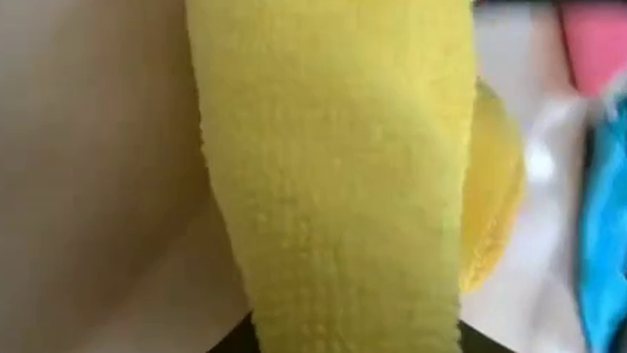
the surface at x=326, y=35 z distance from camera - 72 millimetres.
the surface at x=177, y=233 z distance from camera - 101 millimetres.
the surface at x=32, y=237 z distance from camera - 79 millimetres.
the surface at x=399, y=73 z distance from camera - 75 millimetres.
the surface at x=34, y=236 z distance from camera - 80 millimetres.
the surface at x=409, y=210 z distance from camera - 67 millimetres.
